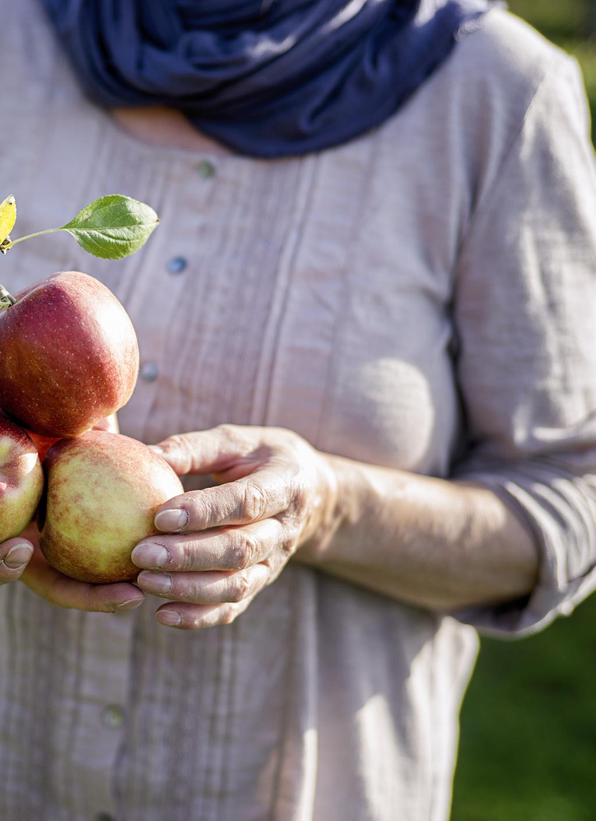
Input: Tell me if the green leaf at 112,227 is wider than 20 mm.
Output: Yes.
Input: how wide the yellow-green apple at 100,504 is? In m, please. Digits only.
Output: 0.080
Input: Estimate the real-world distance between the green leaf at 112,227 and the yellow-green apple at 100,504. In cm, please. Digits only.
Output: 14.6
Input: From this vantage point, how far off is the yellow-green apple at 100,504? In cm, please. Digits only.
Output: 70.7
